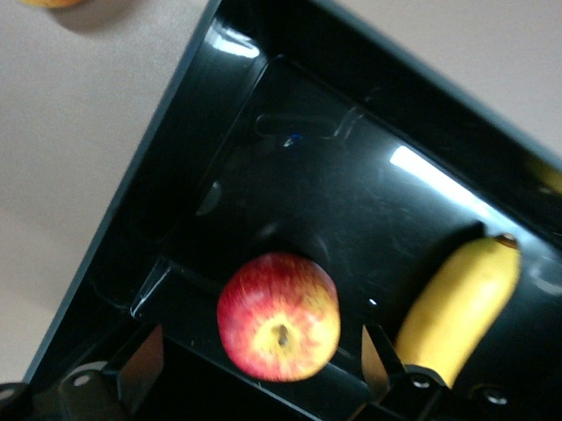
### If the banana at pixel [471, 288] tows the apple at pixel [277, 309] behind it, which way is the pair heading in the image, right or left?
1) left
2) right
2

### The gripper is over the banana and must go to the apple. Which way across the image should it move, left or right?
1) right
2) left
2

